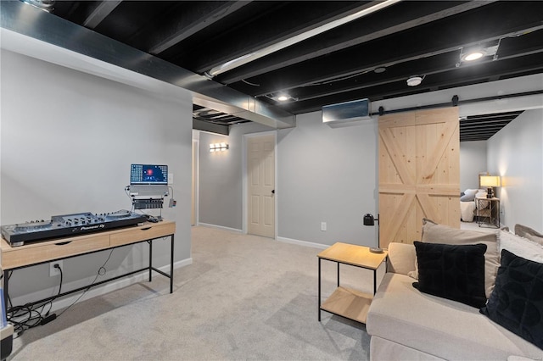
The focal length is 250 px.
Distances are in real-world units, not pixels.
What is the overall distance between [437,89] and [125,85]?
3.98m

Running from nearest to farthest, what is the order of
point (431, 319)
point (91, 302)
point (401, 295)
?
point (431, 319) → point (401, 295) → point (91, 302)

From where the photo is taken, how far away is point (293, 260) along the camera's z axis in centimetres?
375

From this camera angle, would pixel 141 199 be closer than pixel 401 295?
No

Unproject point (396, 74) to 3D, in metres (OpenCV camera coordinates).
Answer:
(1.41, -1.19, 2.77)

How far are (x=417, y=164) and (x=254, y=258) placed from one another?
2.73 meters

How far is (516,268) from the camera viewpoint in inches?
56.7

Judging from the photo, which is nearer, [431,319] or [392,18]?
[431,319]

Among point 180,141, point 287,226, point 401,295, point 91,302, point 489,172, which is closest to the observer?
point 401,295

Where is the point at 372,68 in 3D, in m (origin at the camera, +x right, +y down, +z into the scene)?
(1.02, -1.14, 2.49)

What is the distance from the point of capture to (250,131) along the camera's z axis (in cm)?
531

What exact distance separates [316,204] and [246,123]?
2.37 metres

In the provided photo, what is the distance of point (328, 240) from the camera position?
429 centimetres

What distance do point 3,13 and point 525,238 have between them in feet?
12.7

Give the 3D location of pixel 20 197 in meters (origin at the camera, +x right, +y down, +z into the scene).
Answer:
(-2.22, 0.15, 2.18)

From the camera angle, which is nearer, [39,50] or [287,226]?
[39,50]

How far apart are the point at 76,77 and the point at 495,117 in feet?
21.6

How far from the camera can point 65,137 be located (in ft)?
7.96

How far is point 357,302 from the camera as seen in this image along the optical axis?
232 centimetres

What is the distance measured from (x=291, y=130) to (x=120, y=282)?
11.6ft

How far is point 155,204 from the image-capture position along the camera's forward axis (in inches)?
114

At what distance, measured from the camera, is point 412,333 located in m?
1.45

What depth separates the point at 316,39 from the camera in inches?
86.5
